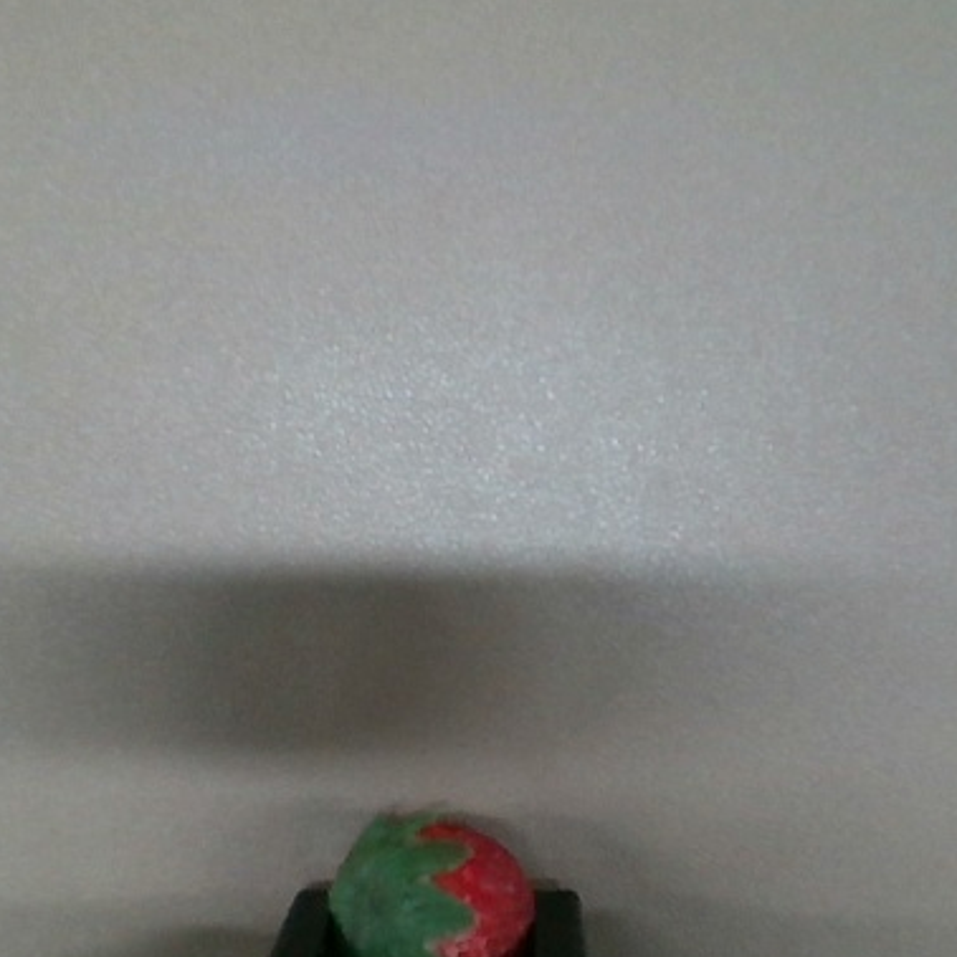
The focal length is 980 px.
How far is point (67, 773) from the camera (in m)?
0.152
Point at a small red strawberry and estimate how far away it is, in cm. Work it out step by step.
Pixel: (431, 902)
Edge pixels: (340, 927), (530, 927)
Span in pixels = 530 - 340 = 190 px
True span ≈ 2.7 cm
Distance = focal length · true span / span in pixels = 980 · 2.7 / 190 = 13.9 cm
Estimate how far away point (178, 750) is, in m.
0.153
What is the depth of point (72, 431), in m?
0.149
